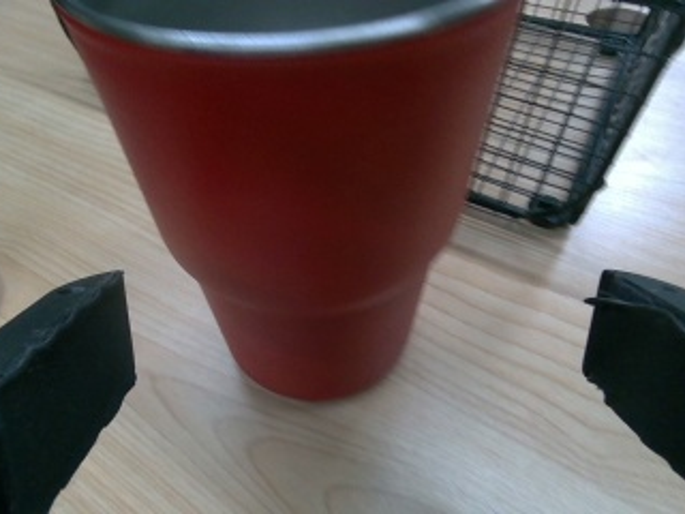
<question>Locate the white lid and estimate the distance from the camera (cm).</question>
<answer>This photo doesn't show any white lid.</answer>
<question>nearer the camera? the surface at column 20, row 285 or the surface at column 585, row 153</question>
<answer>The surface at column 20, row 285, it seems.</answer>
